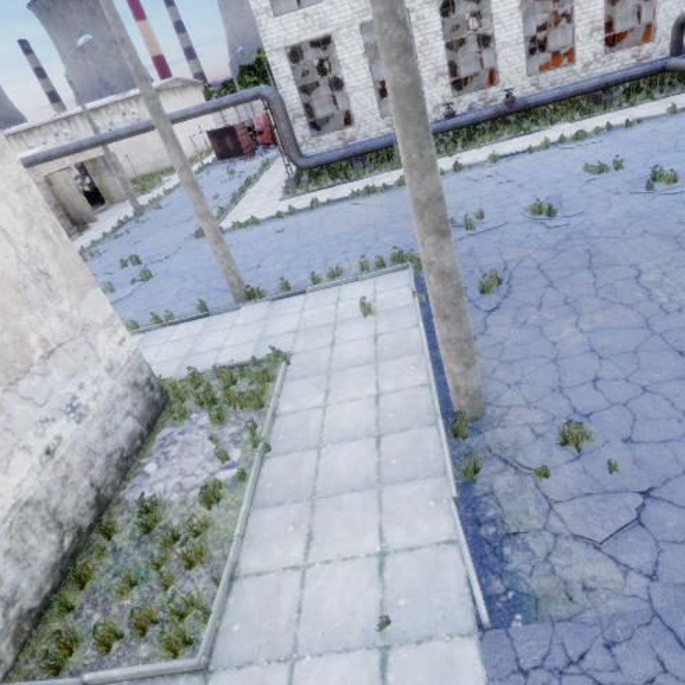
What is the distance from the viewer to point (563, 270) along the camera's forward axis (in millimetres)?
9774

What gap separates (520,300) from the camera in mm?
9345

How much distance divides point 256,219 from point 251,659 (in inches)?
704

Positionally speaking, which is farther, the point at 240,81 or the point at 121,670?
the point at 240,81

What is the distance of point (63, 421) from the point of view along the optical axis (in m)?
7.47

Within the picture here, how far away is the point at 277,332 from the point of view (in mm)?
11372

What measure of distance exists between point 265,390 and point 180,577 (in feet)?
12.1

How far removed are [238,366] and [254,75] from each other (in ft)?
266

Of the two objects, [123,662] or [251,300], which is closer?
[123,662]

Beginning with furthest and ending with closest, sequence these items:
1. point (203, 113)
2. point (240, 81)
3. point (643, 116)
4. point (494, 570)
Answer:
1. point (240, 81)
2. point (203, 113)
3. point (643, 116)
4. point (494, 570)

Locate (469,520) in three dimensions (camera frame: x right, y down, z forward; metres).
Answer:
(1.63, 2.23, 5.73)

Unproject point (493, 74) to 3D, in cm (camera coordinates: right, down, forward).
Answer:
(994, -1764, 2735)

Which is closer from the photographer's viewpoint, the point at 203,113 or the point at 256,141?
the point at 203,113

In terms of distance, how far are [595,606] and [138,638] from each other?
17.1 feet

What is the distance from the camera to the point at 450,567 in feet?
17.5

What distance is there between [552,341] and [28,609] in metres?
8.81

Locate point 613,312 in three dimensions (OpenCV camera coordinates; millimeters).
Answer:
(5148, -582, 8086)

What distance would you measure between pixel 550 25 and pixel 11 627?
167ft

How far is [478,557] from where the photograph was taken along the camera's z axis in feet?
17.5

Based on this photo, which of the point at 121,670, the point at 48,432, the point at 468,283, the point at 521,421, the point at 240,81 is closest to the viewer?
the point at 121,670

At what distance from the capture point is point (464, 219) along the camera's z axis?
43.2 ft

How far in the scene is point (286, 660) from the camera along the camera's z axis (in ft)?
16.9

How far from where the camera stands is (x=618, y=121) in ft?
59.9
